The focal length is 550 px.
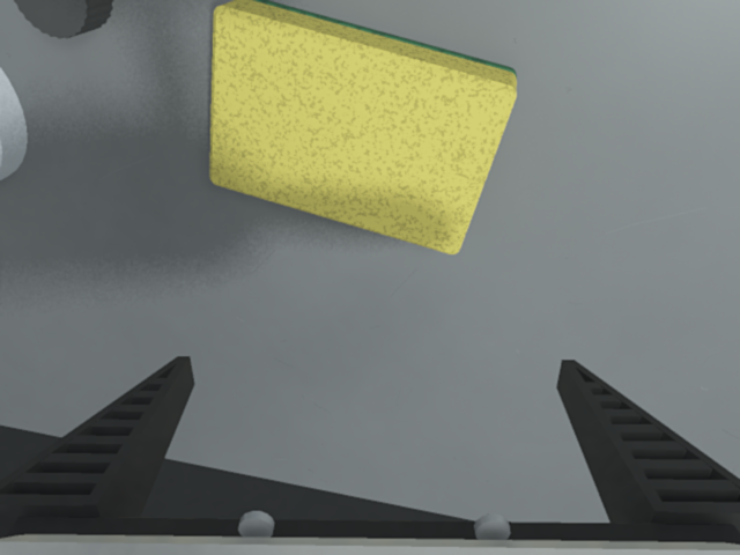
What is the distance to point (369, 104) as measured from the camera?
0.656ft

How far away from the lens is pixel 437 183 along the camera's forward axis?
21.2 cm

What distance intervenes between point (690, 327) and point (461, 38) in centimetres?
17.0

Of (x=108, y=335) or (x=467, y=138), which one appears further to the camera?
(x=108, y=335)

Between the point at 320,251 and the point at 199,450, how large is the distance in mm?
217

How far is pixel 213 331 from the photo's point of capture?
1.078ft

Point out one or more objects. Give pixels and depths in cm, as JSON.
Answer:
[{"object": "sponge", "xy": [353, 121], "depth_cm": 20.5}]

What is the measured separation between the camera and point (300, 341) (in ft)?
1.04

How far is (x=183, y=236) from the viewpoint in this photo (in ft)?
0.96

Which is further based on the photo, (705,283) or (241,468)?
(241,468)

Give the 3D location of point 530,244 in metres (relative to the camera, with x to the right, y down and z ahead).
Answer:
(0.073, -0.015, 0.249)

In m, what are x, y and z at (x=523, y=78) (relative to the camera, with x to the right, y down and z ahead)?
(0.059, -0.077, 0.210)

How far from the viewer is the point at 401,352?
305 millimetres

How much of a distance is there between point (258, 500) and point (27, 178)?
153.9 centimetres

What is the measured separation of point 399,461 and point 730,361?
200 mm

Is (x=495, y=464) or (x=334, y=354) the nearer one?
(x=334, y=354)

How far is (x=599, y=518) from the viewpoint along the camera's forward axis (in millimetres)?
349

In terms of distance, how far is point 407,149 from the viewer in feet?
0.68
